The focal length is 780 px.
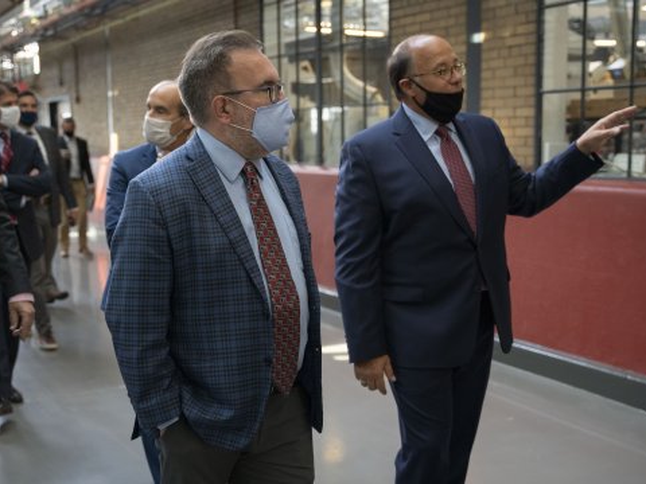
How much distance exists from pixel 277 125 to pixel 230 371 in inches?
25.6

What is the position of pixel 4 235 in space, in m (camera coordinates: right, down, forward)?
(-1.26, -0.02, 3.05)

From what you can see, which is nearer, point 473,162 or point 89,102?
point 473,162

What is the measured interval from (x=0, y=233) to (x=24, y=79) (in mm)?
18295

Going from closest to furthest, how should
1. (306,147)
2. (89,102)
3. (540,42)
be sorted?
(540,42) → (306,147) → (89,102)

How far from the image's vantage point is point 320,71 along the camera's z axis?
8573 mm

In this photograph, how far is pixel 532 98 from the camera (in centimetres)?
573

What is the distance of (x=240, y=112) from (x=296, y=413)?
83 centimetres

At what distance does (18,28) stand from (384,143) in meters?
15.0

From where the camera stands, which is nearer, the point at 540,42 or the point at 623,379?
the point at 623,379

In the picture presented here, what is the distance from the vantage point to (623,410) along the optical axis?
4.52 metres

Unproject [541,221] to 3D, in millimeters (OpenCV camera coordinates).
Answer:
(1428, -136, 5138)

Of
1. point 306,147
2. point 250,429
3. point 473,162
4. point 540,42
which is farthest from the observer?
point 306,147

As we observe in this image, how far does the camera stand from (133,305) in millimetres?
1863

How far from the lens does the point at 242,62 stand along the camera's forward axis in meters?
1.96

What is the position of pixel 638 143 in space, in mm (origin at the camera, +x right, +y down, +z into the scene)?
(2077, -652, 5196)

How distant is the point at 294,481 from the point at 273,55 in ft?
26.2

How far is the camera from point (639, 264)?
4512mm

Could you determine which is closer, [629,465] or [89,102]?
[629,465]

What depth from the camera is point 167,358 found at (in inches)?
75.0

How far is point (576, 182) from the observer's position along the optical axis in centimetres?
280

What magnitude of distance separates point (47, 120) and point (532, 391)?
16.2m

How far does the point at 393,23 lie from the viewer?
7.19 m
